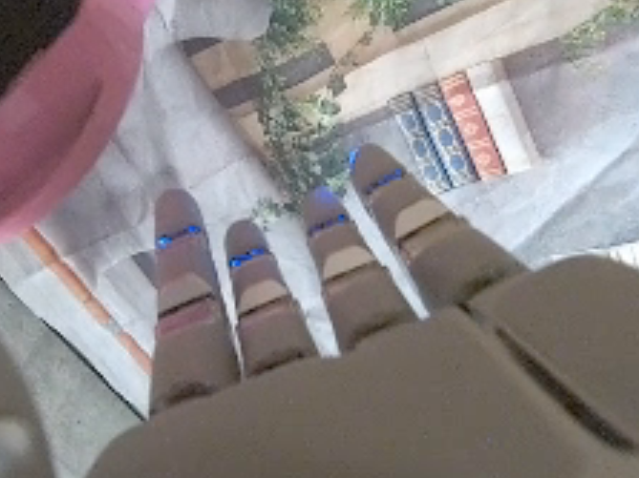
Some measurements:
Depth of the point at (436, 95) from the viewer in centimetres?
~76.0 cm
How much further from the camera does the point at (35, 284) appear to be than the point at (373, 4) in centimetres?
~40.9 cm
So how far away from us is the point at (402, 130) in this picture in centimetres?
~79.7 cm
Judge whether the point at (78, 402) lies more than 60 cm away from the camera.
yes
